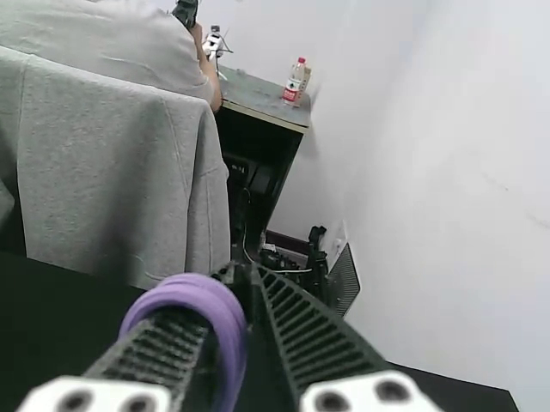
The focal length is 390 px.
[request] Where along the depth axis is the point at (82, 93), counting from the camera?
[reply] around 539 mm
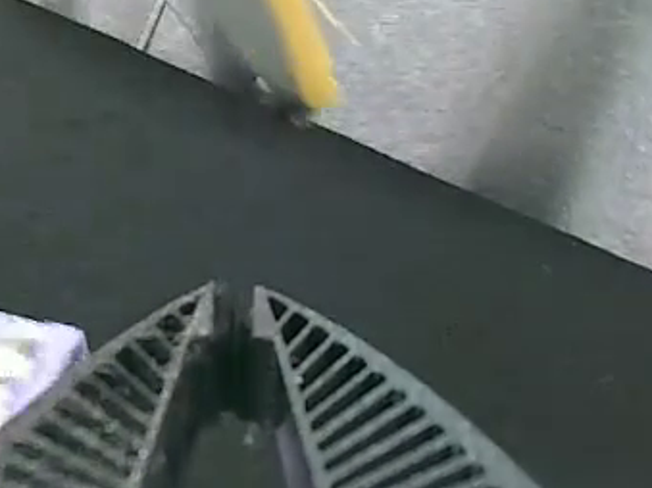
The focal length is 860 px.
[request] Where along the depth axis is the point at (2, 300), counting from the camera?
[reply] around 383 mm
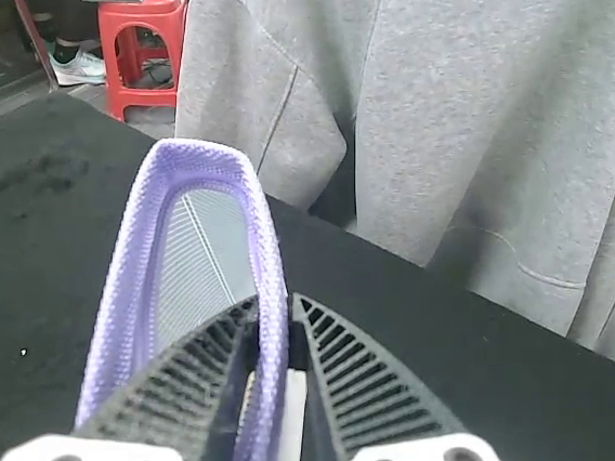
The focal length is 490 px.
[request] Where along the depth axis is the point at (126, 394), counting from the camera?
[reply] around 96 mm
